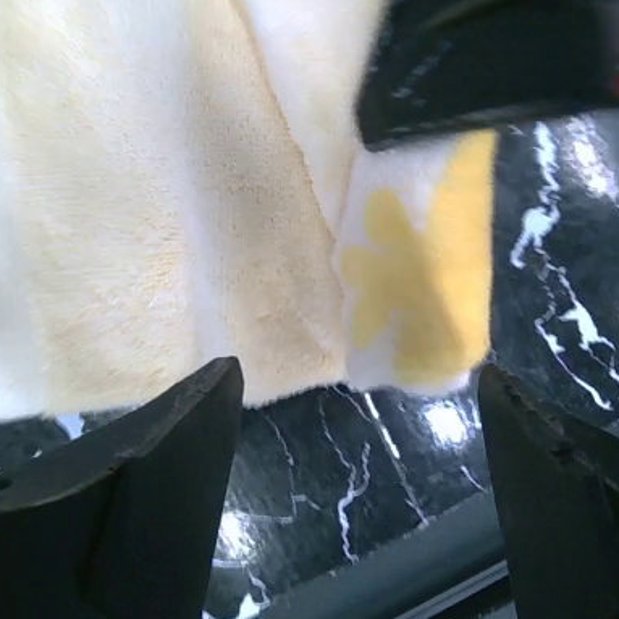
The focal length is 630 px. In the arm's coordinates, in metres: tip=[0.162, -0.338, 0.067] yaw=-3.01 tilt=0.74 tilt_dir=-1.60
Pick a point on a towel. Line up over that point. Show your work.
Towel: at (155, 197)
Where the gripper would land: (342, 349)
Gap right in the picture: about -0.055 m
Gap up in the picture: about 0.045 m
Picture right, in the arm's axes = (cos(yaw), sin(yaw)) = (cos(-3.01), sin(-3.01)) = (-0.991, -0.131)
Picture up, in the arm's axes = (-sin(yaw), cos(yaw)) = (0.131, -0.991)
Move = gap right * picture right + gap up * picture up = -0.055 * (-0.991, -0.131) + 0.045 * (0.131, -0.991) = (0.060, -0.037) m
Target = tip + move = (0.162, -0.338) + (0.060, -0.037) = (0.222, -0.375) m
Length of the move = sqrt(0.060^2 + (-0.037)^2) = 0.070 m
Lined up before the move (within 0.02 m)? 0.070 >= 0.02, so no
